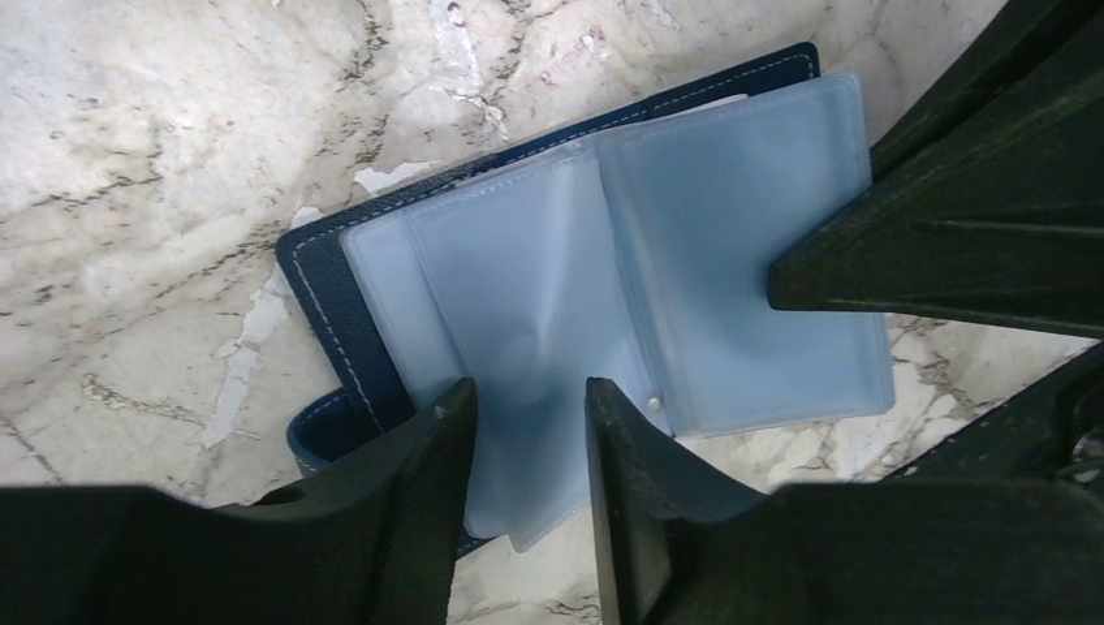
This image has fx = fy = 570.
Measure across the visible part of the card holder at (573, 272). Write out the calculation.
Physical span ≈ 9.5 cm
Edges: (589, 137), (703, 432)
Span in the image = √((703 − 589)² + (432 − 137)²) = 316 px
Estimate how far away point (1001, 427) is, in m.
0.264
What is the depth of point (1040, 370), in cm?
26.5
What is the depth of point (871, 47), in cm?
18.6
